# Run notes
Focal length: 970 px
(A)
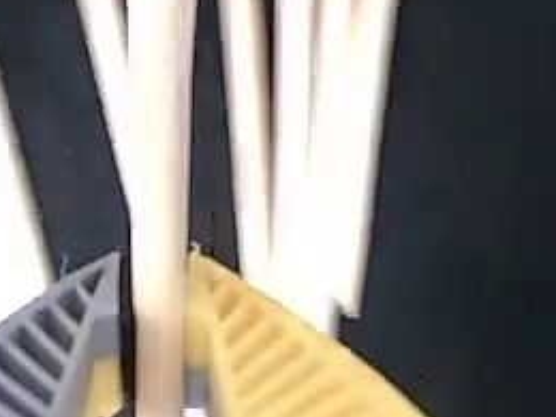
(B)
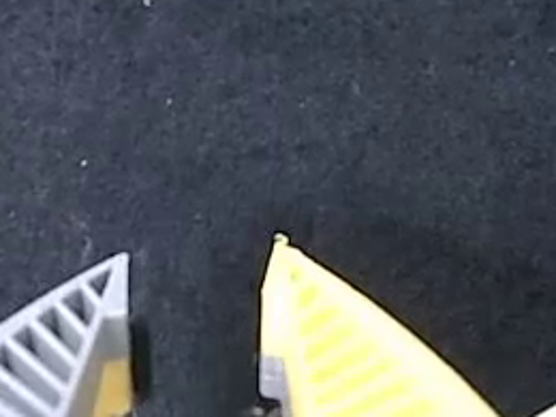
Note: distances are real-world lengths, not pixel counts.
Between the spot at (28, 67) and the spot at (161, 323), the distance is 4.6 centimeters.
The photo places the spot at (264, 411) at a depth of 14.5 centimeters.
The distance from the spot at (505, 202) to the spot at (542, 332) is 1.9 centimeters.
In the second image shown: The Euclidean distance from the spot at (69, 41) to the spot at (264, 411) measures 6.5 centimeters.
